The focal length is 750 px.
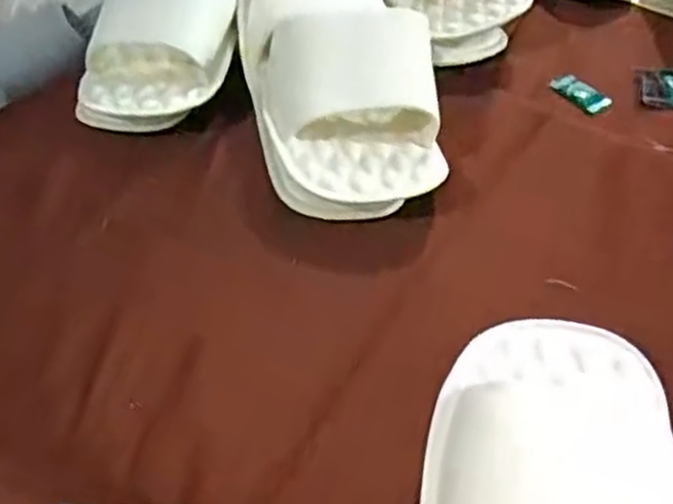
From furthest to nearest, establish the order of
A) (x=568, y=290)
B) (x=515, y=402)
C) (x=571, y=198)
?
(x=571, y=198) → (x=568, y=290) → (x=515, y=402)

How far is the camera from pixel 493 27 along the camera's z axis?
552 mm

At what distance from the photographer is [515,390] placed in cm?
34.2

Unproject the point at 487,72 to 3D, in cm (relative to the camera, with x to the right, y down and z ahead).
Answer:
(11.7, -13.8, 56.8)

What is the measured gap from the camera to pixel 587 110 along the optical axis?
1.745 ft

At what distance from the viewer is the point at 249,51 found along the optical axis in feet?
1.727

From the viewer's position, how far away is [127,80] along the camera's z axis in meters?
0.527

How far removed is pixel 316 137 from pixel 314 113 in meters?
0.015

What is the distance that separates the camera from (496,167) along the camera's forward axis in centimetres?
50.0

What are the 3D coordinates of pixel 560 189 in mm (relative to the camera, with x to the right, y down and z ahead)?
(147, -41, 483)

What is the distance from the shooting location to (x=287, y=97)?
1.560ft

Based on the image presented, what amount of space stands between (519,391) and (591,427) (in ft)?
0.115

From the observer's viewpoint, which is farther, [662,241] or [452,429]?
[662,241]

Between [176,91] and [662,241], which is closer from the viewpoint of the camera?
[662,241]

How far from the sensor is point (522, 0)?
22.24 inches

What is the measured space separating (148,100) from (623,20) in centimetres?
39.5

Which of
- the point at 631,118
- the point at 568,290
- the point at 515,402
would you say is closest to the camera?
the point at 515,402

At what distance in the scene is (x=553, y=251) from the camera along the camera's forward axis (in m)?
0.450

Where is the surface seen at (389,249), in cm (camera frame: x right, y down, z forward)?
(3.2, -0.2, 45.5)

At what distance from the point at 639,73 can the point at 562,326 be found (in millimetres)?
274

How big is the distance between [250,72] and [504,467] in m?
0.330

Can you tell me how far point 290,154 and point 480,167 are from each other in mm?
132

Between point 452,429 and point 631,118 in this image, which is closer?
point 452,429
